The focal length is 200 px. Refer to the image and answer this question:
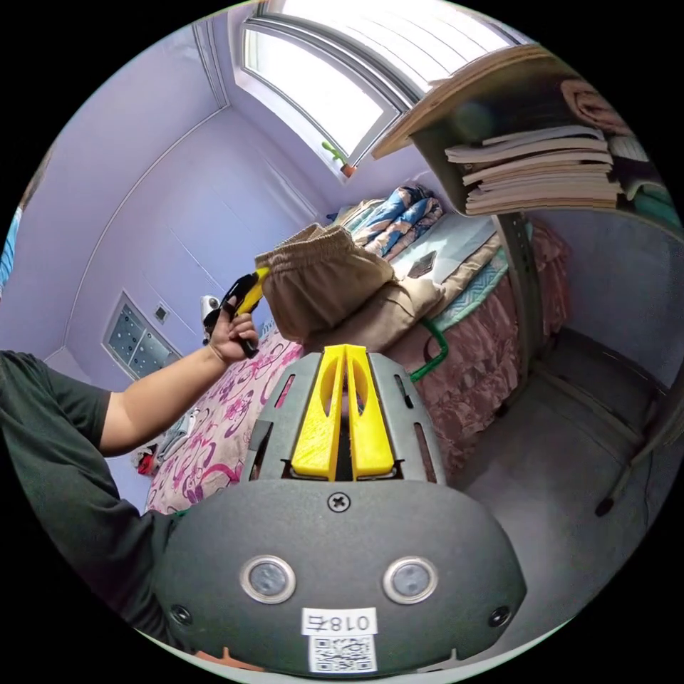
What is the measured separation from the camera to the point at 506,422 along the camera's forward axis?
1.966 ft

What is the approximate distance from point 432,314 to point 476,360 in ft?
0.581

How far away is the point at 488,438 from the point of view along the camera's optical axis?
61.3 cm

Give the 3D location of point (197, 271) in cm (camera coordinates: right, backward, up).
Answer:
(-148.1, -162.6, 77.7)

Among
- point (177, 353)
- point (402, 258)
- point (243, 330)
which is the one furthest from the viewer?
point (177, 353)

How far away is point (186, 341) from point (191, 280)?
2.227 feet

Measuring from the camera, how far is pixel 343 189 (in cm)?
131.7

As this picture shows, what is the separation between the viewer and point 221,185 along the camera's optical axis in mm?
1373

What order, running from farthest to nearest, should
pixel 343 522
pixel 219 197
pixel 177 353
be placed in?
pixel 177 353 > pixel 219 197 > pixel 343 522

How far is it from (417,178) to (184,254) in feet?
6.958

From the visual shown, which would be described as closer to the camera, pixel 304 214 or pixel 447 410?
pixel 447 410

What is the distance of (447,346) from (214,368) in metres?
0.471

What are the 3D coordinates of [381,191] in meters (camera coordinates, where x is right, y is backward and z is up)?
(0.232, -1.017, 0.981)

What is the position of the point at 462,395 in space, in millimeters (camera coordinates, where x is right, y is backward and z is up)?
(330, -500, -131)

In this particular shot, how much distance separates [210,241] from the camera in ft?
5.118

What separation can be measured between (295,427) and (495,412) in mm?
806

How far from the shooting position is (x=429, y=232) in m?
0.737

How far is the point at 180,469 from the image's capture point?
0.628m

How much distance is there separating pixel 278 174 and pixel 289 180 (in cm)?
13.8

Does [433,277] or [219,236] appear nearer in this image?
[433,277]

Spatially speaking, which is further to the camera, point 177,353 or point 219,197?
point 177,353

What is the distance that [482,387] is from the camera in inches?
20.12

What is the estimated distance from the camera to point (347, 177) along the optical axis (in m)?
1.214
